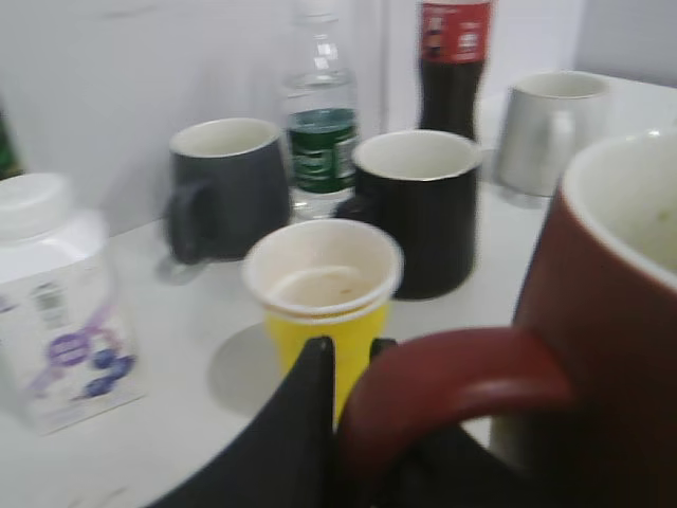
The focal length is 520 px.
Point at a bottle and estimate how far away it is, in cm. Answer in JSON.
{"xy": [321, 92], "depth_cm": 38.6}
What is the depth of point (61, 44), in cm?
35.9
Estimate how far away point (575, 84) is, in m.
0.44
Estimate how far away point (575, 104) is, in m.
0.40
